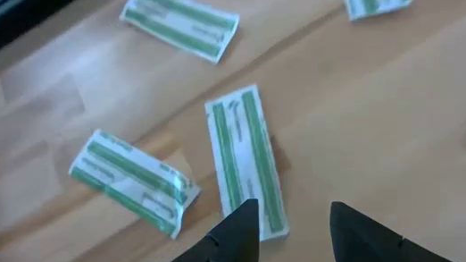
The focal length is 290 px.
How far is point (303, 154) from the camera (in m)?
0.162
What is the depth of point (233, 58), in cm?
18.5
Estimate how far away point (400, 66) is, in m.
0.163
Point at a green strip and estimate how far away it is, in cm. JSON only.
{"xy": [243, 160], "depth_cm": 16.6}
